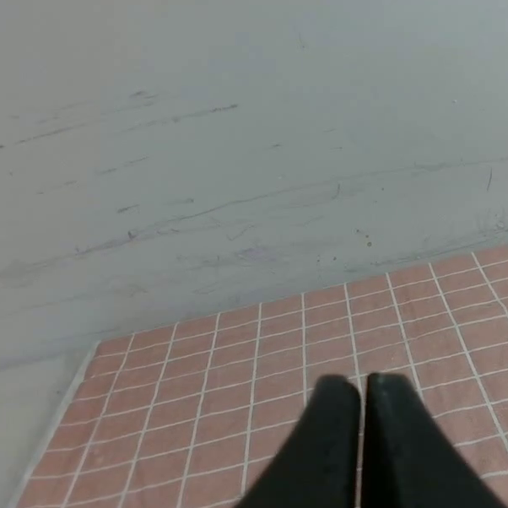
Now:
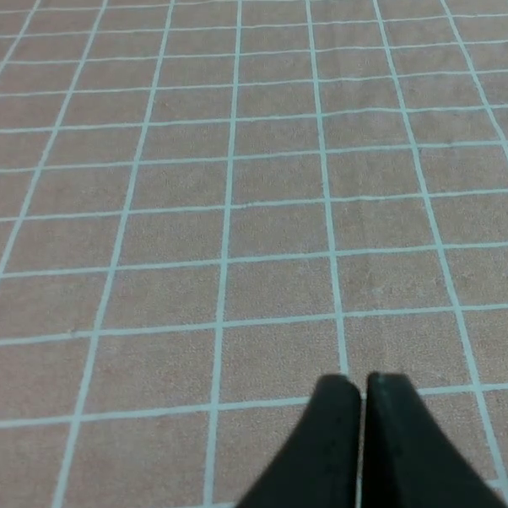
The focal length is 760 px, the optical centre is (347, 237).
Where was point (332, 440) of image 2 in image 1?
on the gripper
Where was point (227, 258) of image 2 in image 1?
out of view
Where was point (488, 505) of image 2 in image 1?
on the gripper
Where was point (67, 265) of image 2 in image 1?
out of view
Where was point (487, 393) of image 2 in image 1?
out of view
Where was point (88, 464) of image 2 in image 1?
out of view
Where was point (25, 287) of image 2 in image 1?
out of view
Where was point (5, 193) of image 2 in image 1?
out of view
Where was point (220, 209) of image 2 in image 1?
out of view
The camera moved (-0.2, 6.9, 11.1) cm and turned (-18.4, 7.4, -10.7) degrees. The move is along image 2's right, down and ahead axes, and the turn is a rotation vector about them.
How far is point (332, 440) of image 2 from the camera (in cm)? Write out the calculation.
Match in image 1: it moves with the camera, so can't triangulate
Depth ≈ 9.3 cm
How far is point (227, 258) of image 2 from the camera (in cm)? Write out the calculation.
Match in image 1: out of view, so can't triangulate
Depth ≈ 33.5 cm
